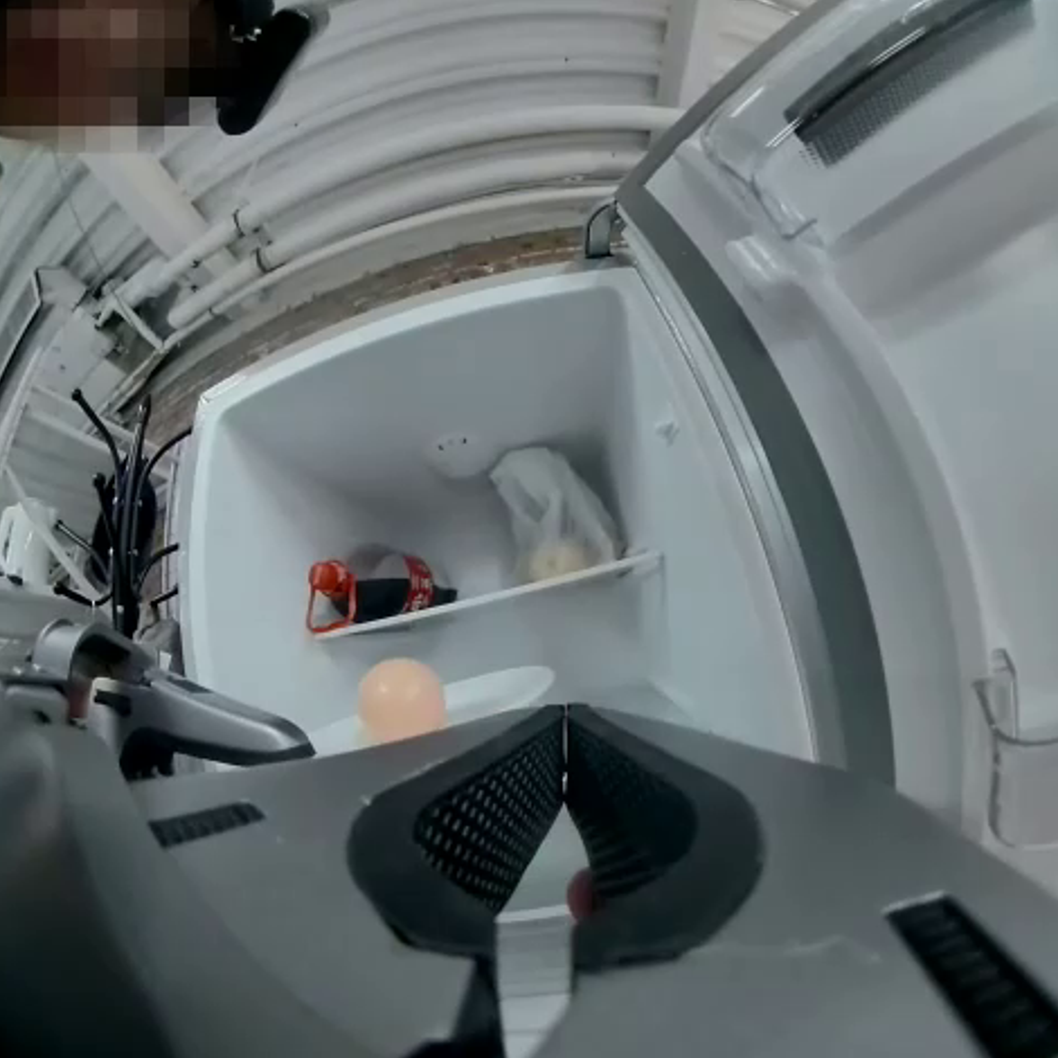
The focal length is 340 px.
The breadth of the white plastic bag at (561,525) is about 12.8 centimeters.
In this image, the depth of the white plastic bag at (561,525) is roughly 46.6 centimeters.
